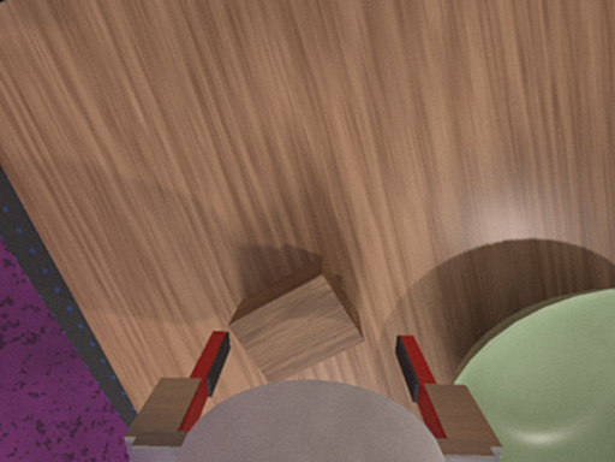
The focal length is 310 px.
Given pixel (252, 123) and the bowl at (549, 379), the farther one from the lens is the bowl at (549, 379).
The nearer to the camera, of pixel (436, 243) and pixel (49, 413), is pixel (436, 243).
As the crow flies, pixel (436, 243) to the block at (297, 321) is 98 mm.
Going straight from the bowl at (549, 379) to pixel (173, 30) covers 318 mm.
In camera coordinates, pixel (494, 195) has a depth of 181 mm.
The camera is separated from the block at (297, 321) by 175 mm.
